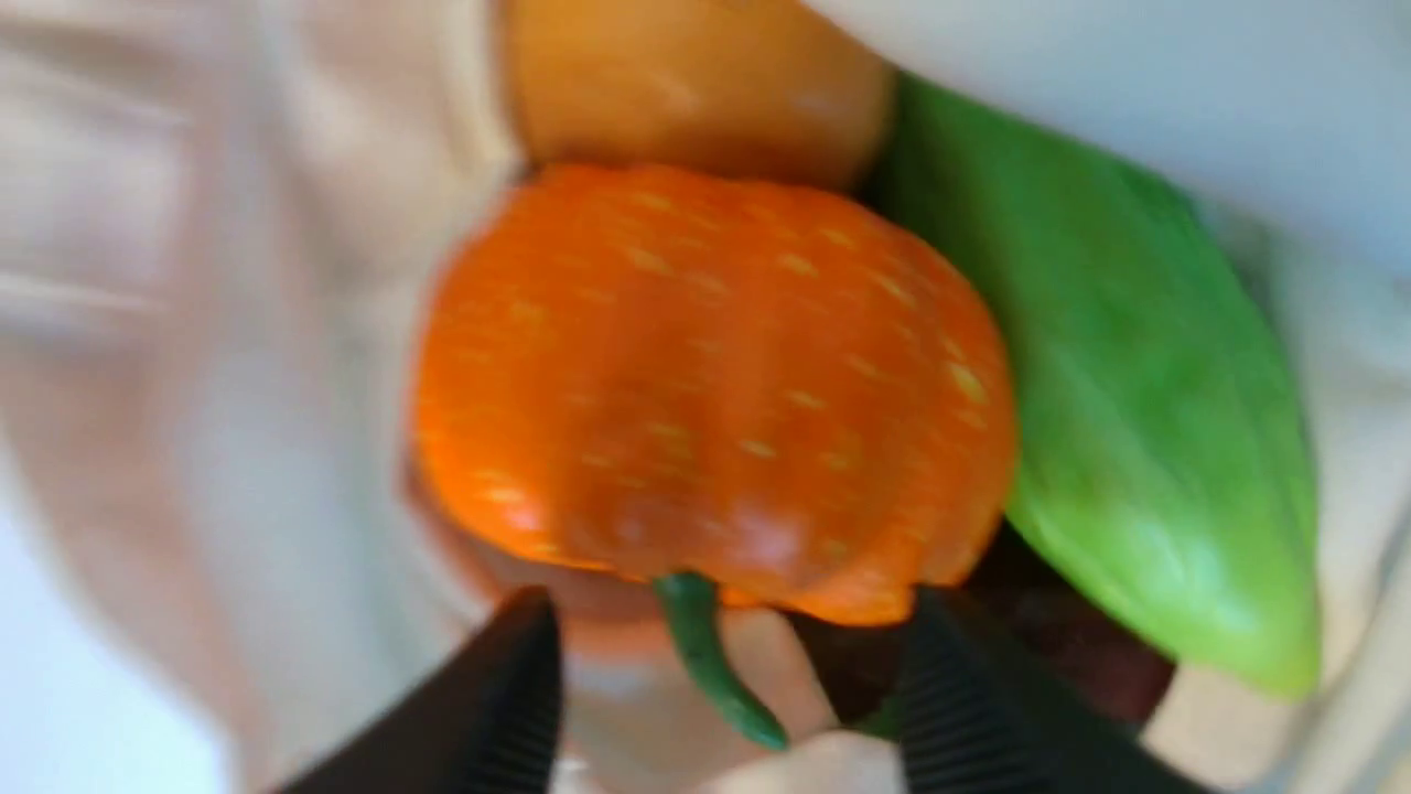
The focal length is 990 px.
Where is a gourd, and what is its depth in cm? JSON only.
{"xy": [1124, 441], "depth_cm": 15.1}
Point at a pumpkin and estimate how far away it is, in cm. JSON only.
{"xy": [706, 387], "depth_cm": 12.9}
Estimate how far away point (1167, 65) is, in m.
0.13
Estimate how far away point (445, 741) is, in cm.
8.1
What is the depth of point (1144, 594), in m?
0.16
